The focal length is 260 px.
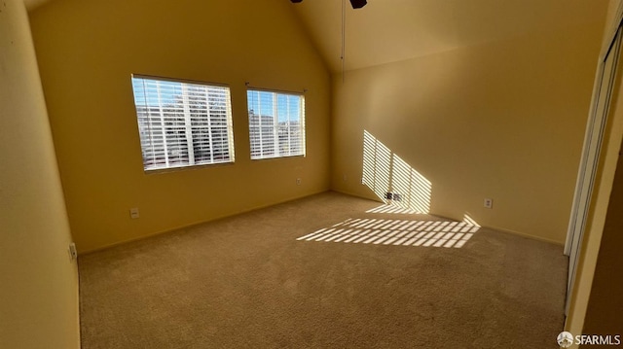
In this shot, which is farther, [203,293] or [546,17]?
[546,17]

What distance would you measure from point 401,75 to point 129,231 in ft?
13.5

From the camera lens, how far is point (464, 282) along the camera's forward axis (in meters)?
2.10

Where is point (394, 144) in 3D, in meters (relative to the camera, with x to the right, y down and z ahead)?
(1.31, -0.47, 4.02)

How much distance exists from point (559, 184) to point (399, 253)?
183 centimetres

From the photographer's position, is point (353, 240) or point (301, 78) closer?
point (353, 240)

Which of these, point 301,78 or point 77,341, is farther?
point 301,78

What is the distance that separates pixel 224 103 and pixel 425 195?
10.4ft

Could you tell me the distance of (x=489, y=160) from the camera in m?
3.10

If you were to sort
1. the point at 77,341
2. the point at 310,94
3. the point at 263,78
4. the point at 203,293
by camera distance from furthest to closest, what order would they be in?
the point at 310,94, the point at 263,78, the point at 203,293, the point at 77,341

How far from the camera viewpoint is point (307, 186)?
189 inches

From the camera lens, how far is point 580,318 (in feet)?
2.69

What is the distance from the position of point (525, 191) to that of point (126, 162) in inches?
176

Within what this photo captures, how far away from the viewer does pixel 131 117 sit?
2.80 m

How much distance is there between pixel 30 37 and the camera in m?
2.05

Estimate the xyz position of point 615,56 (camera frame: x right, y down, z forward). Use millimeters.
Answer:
(1804, -699, 1515)

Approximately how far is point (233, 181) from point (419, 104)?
114 inches

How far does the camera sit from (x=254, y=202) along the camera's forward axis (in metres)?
4.02

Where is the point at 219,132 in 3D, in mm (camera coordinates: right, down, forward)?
(-1273, -579, 3533)

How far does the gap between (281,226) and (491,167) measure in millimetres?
2690

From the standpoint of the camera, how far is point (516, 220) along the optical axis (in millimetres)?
2990

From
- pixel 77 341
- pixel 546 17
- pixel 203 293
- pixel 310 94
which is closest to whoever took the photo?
pixel 77 341

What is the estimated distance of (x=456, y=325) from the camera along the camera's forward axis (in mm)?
1651
